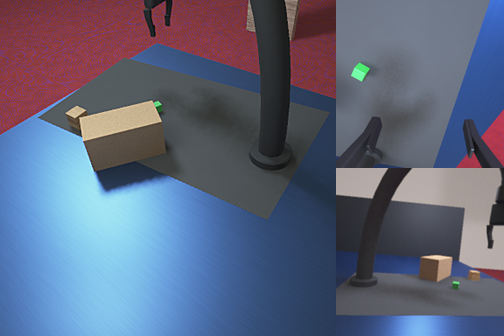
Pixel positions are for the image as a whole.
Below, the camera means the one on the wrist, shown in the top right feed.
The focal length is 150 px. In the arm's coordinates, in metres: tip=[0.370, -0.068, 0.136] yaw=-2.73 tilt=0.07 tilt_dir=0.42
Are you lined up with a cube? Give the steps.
Cube: at (360, 72)
Spot straight below the gripper: (433, 50)
Error right in the image ~ -0.130 m
Error up in the image ~ -0.037 m
Image right, in the arm's axes = (cos(yaw), sin(yaw)) = (cos(-2.73), sin(-2.73)) = (-0.916, -0.400)
Image up, in the arm's axes = (-sin(yaw), cos(yaw)) = (0.400, -0.916)
Move = error right * image right + error up * image up = -0.130 * (-0.916, -0.400) + (-0.037) * (0.400, -0.916) = (0.104, 0.086) m
Goal = tip + move = (0.370, -0.068) + (0.104, 0.086) = (0.474, 0.018) m
Length of the move = sqrt(0.104**2 + 0.086**2) = 0.135 m
Lined up (within 0.02 m)? 0.135 >= 0.02, so no
